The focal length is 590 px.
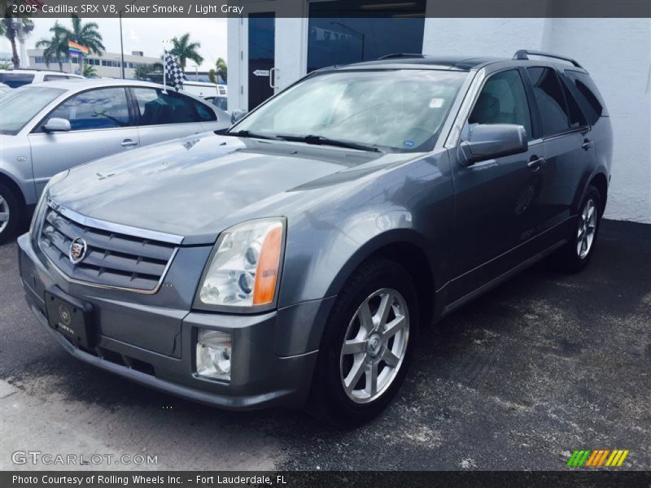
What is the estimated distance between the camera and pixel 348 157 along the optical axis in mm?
2984

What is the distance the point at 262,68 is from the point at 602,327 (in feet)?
26.4

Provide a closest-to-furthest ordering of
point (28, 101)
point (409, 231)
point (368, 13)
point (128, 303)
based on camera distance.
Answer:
point (128, 303)
point (409, 231)
point (28, 101)
point (368, 13)

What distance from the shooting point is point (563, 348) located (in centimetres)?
363

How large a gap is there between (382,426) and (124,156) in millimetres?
2011

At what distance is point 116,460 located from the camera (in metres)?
2.39

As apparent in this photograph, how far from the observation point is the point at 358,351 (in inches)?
101

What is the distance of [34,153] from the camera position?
215 inches

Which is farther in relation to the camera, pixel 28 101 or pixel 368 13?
pixel 368 13

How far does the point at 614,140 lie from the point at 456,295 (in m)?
4.89

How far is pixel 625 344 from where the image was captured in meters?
3.72

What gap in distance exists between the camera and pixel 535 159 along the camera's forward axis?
149 inches

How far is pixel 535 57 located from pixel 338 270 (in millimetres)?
4332

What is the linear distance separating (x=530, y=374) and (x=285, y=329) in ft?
5.68

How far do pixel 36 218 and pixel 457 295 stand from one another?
2243 millimetres

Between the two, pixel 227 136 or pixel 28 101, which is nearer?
pixel 227 136

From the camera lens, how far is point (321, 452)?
251 centimetres

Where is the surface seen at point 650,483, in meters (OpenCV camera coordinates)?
(1.32, 0.97, 2.39)

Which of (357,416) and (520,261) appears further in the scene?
(520,261)

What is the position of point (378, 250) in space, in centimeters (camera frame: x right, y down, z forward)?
(24, 3, 263)

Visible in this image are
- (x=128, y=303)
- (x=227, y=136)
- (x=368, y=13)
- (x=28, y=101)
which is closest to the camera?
(x=128, y=303)

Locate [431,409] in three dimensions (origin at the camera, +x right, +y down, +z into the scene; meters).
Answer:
(0.52, 0.81, 2.87)

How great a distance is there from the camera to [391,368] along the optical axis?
9.22 feet
